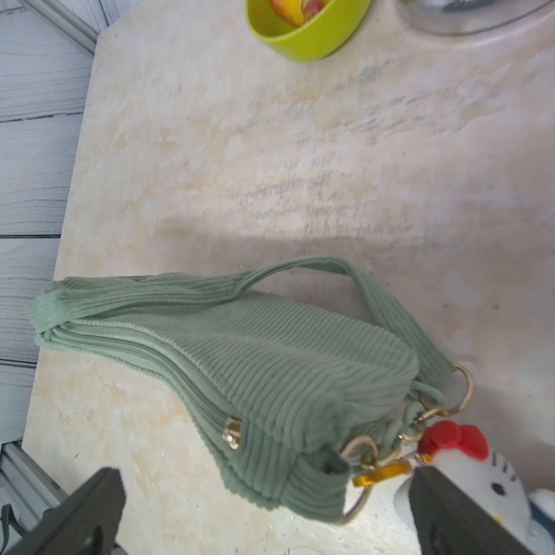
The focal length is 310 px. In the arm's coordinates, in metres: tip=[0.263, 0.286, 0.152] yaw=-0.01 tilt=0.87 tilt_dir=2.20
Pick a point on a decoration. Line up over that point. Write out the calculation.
Decoration: pixel (475, 475)
Where the gripper would land: (389, 411)
Offset right in the picture ≈ 0.047 m
Offset up in the picture ≈ -0.018 m
Picture right, in the arm's axes = (cos(yaw), sin(yaw)) = (cos(-0.01), sin(-0.01)) = (1.000, -0.010)
Picture up, in the arm's axes = (-sin(yaw), cos(yaw)) = (0.010, 1.000)
Move = offset right × picture right + offset up × picture up = 0.047 × (1.000, -0.010) + (-0.018) × (0.010, 1.000) = (0.047, -0.018) m
New position = tip + move = (0.263, 0.286) + (0.047, -0.018) = (0.310, 0.268) m
Length of the move = √(0.047² + (-0.018)²) = 0.050 m
Lined up before moving (within 0.02 m)? 0.050 ≥ 0.02, so no
